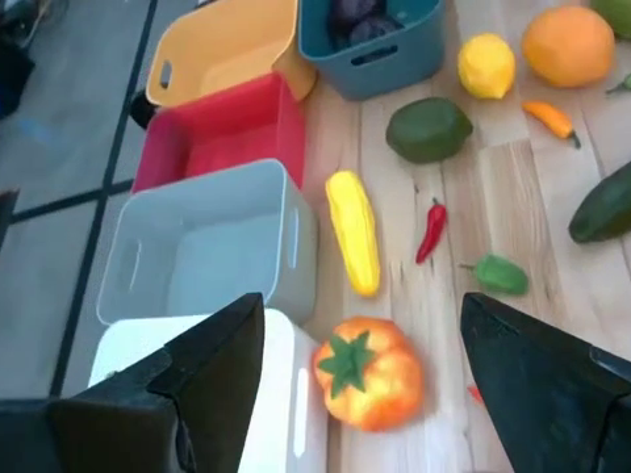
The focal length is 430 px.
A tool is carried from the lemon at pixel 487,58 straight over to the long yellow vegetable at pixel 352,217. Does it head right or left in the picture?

left

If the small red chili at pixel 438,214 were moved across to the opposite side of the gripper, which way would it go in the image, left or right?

left

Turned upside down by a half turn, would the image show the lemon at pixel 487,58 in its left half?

yes

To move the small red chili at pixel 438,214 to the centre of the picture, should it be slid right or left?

left

